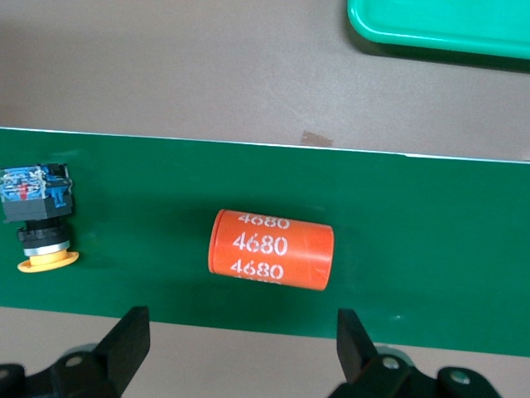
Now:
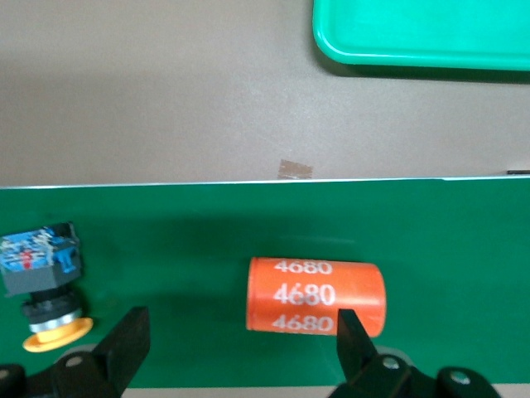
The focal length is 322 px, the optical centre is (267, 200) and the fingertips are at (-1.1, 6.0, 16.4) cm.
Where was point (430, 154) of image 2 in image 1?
[447, 138]
